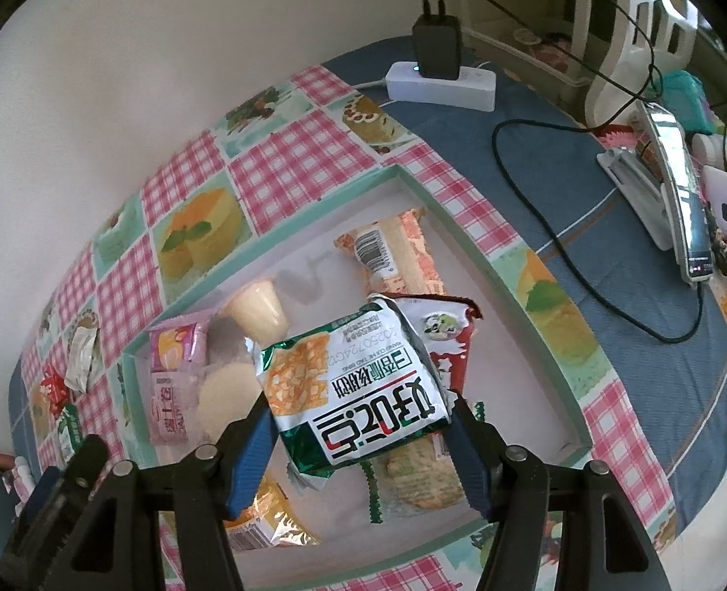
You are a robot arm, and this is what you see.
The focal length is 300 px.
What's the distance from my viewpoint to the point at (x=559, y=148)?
22.0 cm, roughly.
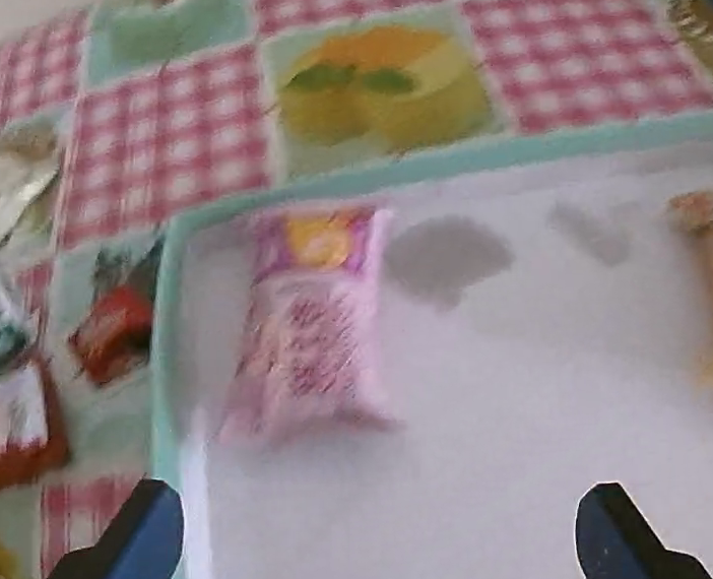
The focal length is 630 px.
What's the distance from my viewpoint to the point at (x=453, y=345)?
24.0 cm, roughly.
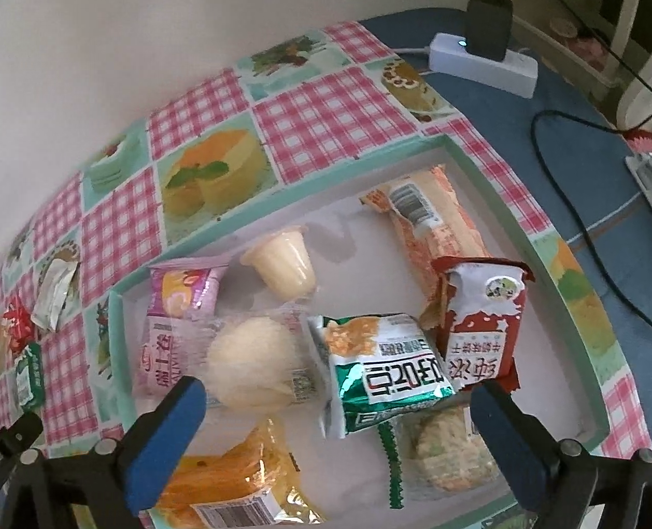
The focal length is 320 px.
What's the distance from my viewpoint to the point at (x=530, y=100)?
24.2 cm, roughly.
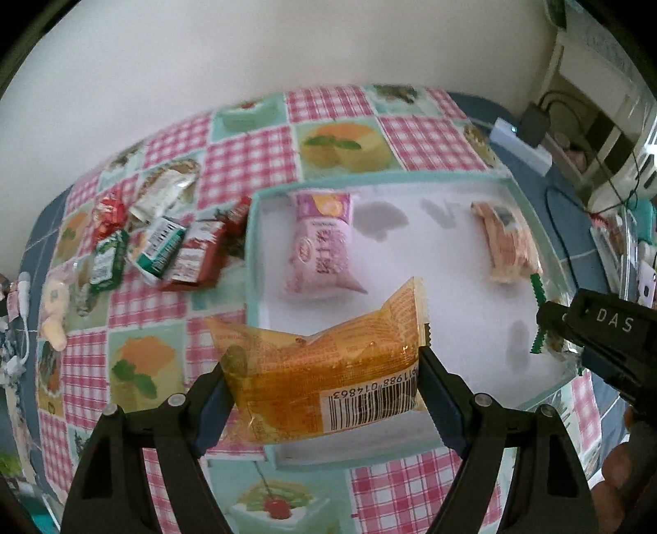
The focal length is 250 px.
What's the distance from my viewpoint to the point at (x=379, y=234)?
22.4 cm, roughly.
